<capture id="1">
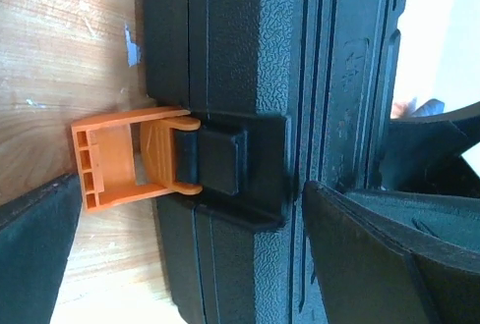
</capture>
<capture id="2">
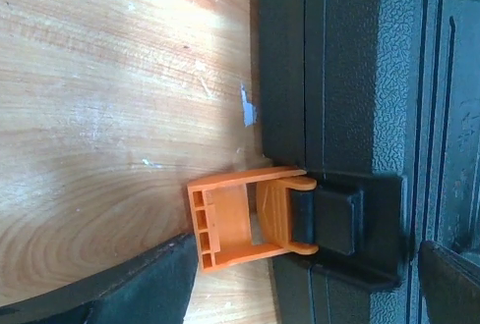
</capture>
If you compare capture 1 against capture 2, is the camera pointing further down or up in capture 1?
down

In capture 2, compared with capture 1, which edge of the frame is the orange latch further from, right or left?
left

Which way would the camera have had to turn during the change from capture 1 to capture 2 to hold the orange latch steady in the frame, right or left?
right

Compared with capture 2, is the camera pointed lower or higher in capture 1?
lower

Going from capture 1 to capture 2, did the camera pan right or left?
left

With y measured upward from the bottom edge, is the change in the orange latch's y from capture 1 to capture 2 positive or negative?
negative

